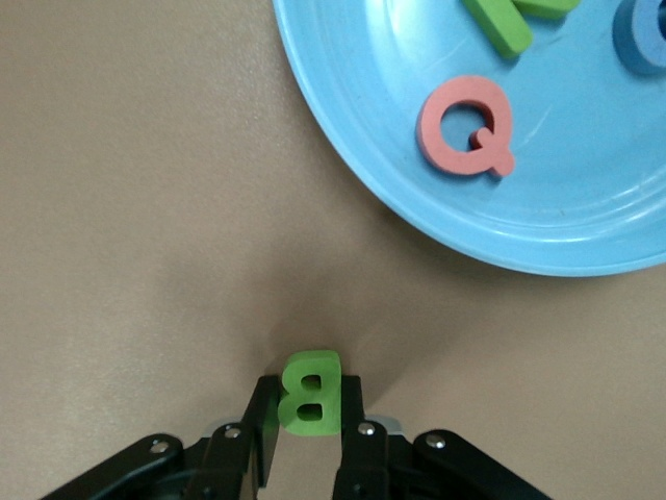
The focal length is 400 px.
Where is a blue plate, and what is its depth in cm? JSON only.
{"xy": [579, 210], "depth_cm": 14.7}
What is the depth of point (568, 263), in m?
0.13
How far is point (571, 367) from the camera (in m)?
0.16
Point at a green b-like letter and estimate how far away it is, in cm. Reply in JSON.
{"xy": [308, 410], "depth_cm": 15.1}
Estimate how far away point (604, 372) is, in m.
0.17
